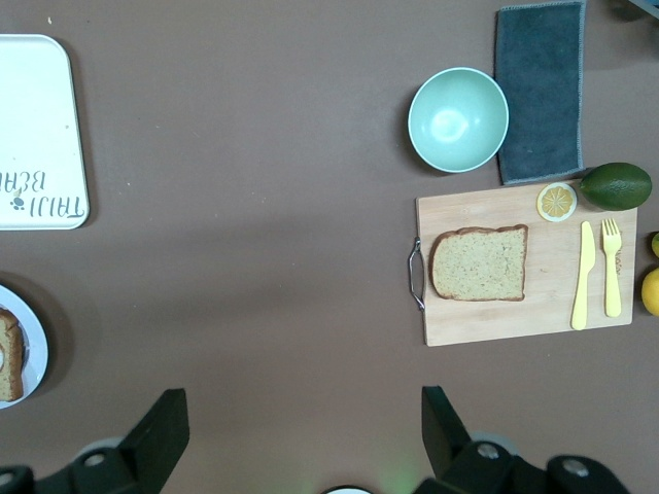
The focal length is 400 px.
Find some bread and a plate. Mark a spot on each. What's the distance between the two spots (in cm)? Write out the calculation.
Bread: at (477, 262), depth: about 60.5 cm
Plate: at (42, 170), depth: about 57.3 cm
Difference across the image: about 65.5 cm
Depth difference = 60.5 - 57.3 = 3.2 cm
Straight-line distance = sqrt(difference across the image^2 + depth difference^2) = sqrt(65.5^2 + 3.2^2) = 65.6 cm
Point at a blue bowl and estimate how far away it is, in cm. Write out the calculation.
Pixel: (458, 110)
Edges: (421, 156), (495, 82)
Size in the image = sqrt((495 - 421)^2 + (156 - 82)^2) = 105 px
Physical size: about 13.4 cm
Distance = focal length * physical size / size in the image = 400 * 13.4 / 105 = 51.0 cm
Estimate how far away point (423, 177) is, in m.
0.589
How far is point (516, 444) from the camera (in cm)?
67.3
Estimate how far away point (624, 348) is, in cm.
64.4
